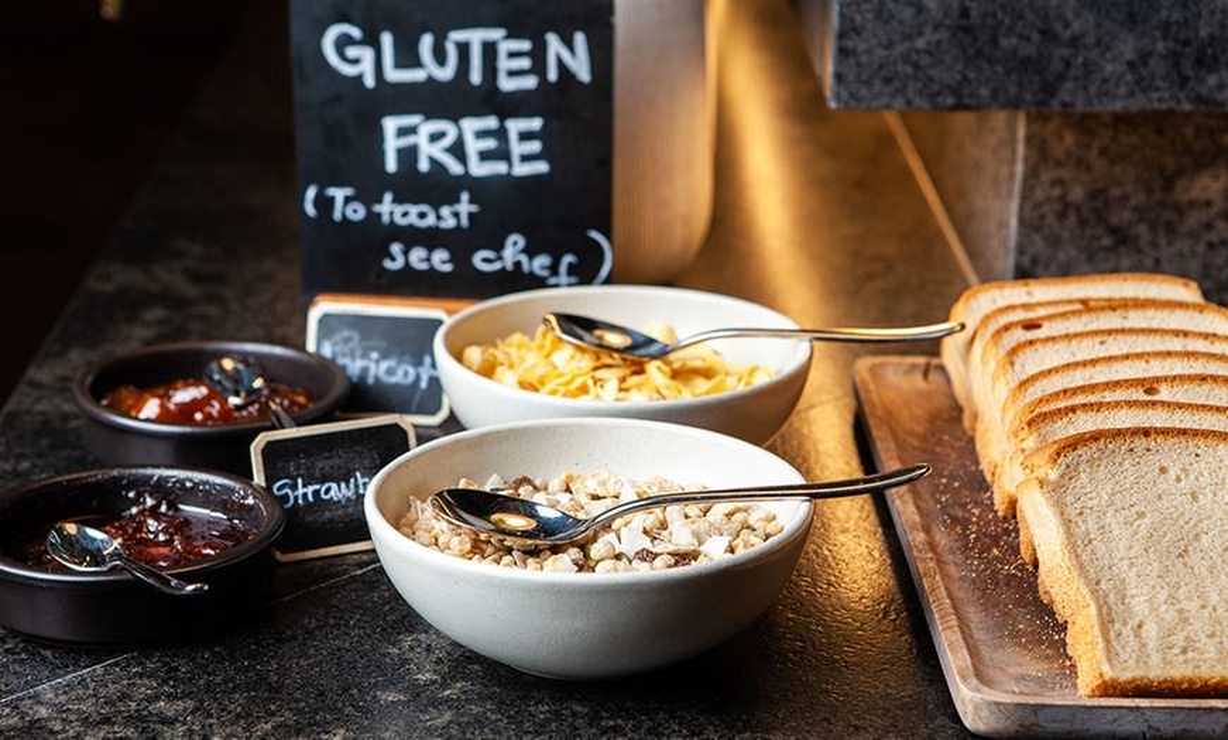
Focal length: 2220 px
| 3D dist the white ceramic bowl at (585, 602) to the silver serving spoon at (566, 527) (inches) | 2.6 |
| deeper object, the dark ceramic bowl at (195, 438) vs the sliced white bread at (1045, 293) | sliced white bread |
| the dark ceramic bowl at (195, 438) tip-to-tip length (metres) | 0.113 |
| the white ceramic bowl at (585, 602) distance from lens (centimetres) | 74.0 |
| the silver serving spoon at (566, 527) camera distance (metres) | 0.802 |
